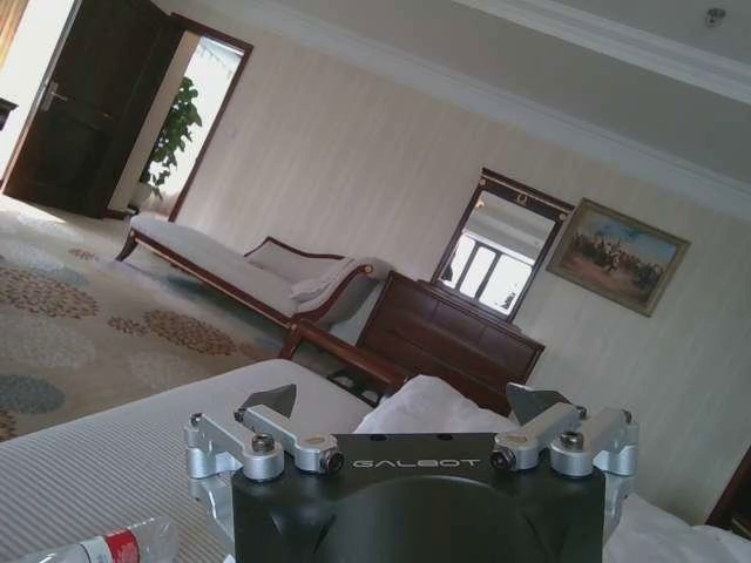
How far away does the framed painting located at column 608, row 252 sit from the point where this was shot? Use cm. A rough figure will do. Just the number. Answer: 333
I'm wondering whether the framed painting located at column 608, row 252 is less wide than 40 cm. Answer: no
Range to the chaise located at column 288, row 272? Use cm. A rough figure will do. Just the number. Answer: 372
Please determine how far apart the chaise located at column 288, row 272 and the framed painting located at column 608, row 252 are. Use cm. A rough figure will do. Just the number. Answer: 242
